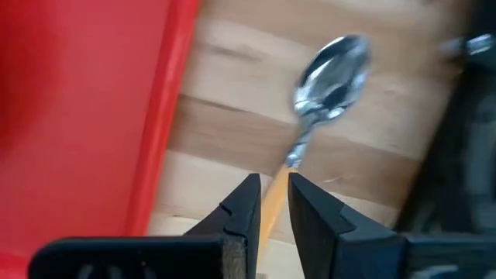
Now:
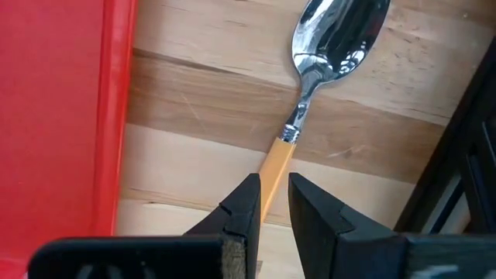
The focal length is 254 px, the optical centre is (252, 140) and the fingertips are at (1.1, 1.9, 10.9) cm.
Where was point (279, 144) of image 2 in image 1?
[284, 169]
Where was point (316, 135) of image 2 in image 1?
[314, 163]
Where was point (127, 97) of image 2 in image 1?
[171, 122]
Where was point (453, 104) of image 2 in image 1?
[424, 143]
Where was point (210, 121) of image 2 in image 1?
[230, 149]
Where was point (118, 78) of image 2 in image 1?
[166, 108]
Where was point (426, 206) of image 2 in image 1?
[408, 228]
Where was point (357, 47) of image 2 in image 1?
[347, 96]
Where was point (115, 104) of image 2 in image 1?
[161, 126]
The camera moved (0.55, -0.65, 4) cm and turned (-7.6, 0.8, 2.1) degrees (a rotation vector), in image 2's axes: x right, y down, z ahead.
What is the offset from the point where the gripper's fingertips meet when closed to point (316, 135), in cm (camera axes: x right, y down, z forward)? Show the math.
Same point in image 1: (314, 163)
Lens distortion: small
With the camera's turn undone = (314, 163) rotated by (7.6, -0.8, -2.1) degrees = (310, 127)
Shift in y = 127 - 135 = -8 px, too small to triangulate
Depth by eye ≈ 16.3 cm
Right of the camera = (x - centre x) × depth / focal length = (316 - 252) × 16.3 / 254 = 4.1 cm
Down from the camera = (y - centre y) × depth / focal length = (135 - 140) × 16.3 / 254 = -0.3 cm
Offset = (right, down, depth) - fingertips = (4.1, -0.3, 16.3) - (1.1, 1.9, 10.9) = (3.0, -2.2, 5.4) cm
If I closed now, would that point be between the fingertips? no
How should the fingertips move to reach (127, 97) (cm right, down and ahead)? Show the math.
Same point in image 1: (171, 122)
Lens distortion: small
With the camera's turn undone = (171, 122) rotated by (7.6, -0.8, -2.1) degrees = (164, 91)
Shift in x = 164 - 127 = 37 px
Pixels from centre = 164 - 252 = -88 px
Depth = (focal length × move right - pixels from centre × move ahead) / shift = (254 × 0.55 - (-88) × 4) / 37 = (139.7 - (-352)) / 37 = 491.7 / 37 = 13.3 cm
Right of the camera = (x - centre x) × depth / focal length = (127 - 252) × 13.3 / 254 = -6.5 cm
Down from the camera = (y - centre y) × depth / focal length = (97 - 140) × 13.3 / 254 = -2.3 cm
Offset = (right, down, depth) - fingertips = (-6.5, -2.3, 13.3) - (1.1, 1.9, 10.9) = (-7.6, -4.2, 2.4) cm
If I closed now, would that point be between the fingertips? no
